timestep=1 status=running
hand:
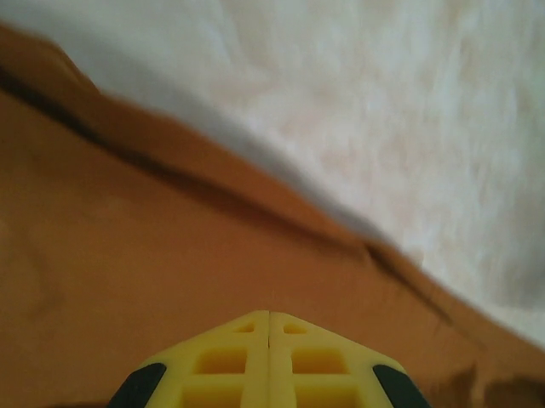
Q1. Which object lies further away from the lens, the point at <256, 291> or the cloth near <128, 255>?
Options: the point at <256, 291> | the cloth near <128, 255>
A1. the point at <256, 291>

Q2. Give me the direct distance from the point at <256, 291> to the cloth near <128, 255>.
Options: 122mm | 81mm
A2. 81mm

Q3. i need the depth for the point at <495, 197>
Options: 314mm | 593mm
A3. 314mm

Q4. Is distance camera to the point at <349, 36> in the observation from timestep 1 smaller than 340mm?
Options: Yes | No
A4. Yes

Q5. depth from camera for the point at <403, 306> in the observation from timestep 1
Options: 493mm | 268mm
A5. 268mm

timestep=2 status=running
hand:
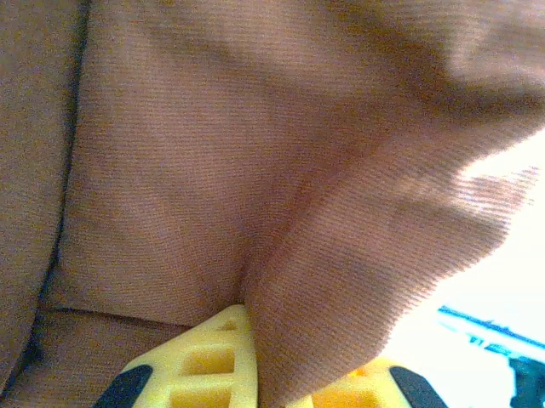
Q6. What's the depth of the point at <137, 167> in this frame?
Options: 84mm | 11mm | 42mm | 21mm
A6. 84mm

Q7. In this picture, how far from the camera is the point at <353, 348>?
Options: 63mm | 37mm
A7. 63mm

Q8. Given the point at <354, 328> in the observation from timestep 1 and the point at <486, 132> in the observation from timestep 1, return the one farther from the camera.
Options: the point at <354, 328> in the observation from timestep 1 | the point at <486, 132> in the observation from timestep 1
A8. the point at <486, 132> in the observation from timestep 1

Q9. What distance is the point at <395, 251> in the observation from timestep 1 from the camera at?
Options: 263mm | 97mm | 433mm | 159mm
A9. 263mm

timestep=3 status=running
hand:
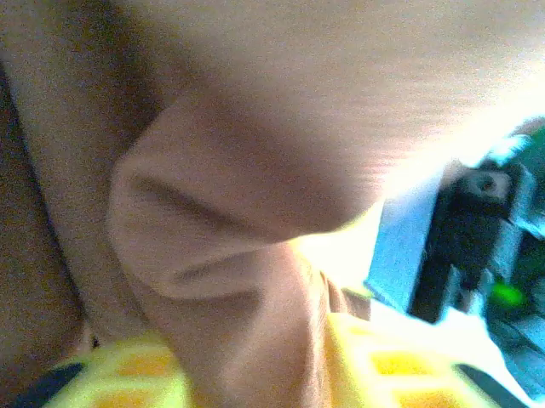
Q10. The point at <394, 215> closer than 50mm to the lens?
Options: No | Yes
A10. No

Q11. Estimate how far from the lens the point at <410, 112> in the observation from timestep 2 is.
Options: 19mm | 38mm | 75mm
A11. 75mm

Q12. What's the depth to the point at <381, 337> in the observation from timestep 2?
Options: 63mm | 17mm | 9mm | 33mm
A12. 63mm

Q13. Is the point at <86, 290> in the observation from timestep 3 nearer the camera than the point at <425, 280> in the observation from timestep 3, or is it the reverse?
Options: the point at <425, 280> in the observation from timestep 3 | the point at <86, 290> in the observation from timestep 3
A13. the point at <86, 290> in the observation from timestep 3

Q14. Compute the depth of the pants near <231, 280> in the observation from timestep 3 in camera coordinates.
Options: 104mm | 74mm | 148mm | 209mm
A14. 74mm

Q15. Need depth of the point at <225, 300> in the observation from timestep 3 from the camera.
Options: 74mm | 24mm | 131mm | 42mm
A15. 74mm

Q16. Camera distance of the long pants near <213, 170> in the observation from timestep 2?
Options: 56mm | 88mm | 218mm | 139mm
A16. 88mm

